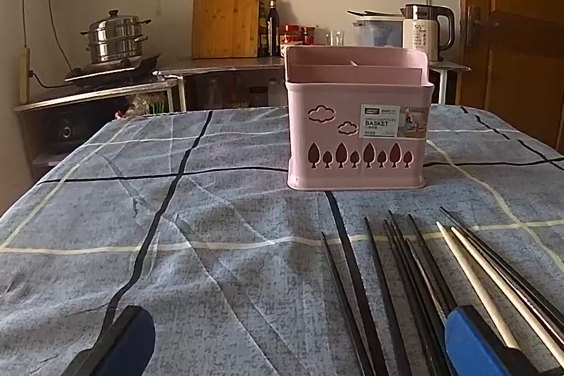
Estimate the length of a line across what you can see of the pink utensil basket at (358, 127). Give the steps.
True size: about 14.1 cm
Edges: (289, 119), (429, 116)
Apparent size = sqrt((429 - 289)^2 + (119 - 116)^2) = 140 px
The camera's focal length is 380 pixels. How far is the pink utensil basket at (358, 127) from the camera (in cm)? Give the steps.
Depth = focal length * true size / apparent size = 380 * 14.1 / 140 = 38.3 cm
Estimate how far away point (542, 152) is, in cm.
48.6
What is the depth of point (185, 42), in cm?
164.0
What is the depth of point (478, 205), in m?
0.35
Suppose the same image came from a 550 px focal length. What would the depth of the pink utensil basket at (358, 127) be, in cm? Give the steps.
Depth = focal length * true size / apparent size = 550 * 14.1 / 140 = 55.4 cm
